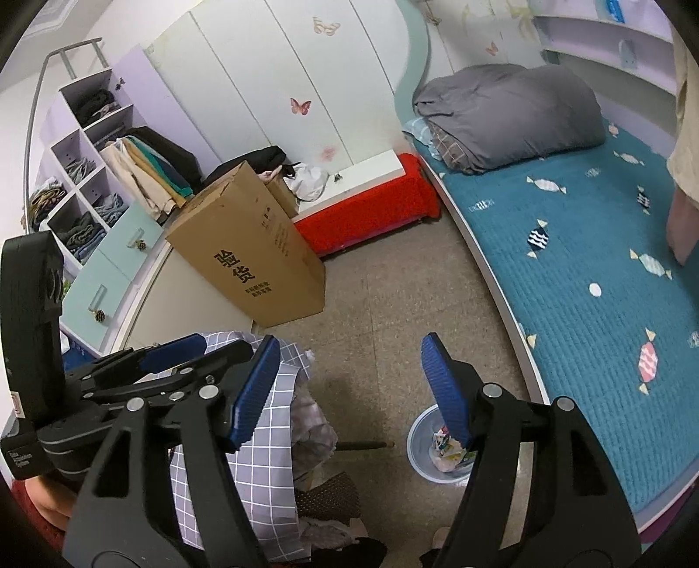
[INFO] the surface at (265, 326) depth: 1.55 meters
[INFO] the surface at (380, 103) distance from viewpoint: 1.34 meters
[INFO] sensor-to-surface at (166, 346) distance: 0.16 meters
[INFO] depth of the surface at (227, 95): 1.21 meters
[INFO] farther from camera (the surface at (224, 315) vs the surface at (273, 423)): the surface at (224, 315)
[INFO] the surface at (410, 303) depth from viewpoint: 1.26 meters
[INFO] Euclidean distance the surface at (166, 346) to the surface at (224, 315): 1.32 meters
